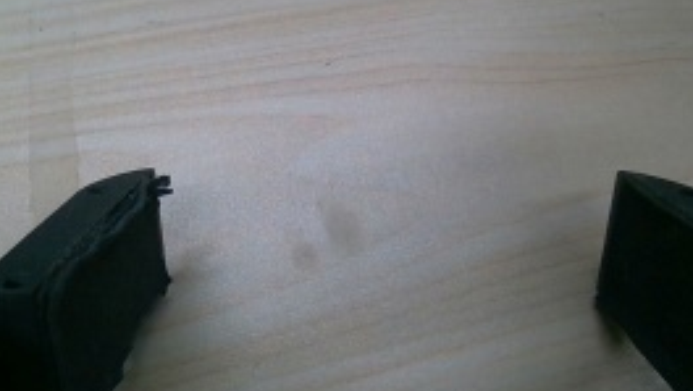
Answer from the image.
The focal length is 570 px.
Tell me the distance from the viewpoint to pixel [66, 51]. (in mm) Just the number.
126

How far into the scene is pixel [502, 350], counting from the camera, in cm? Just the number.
9.8

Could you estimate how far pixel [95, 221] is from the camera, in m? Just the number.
0.074

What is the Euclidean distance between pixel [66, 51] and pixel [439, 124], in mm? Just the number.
85

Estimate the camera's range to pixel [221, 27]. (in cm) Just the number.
13.0

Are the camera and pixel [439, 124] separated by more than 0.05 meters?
yes

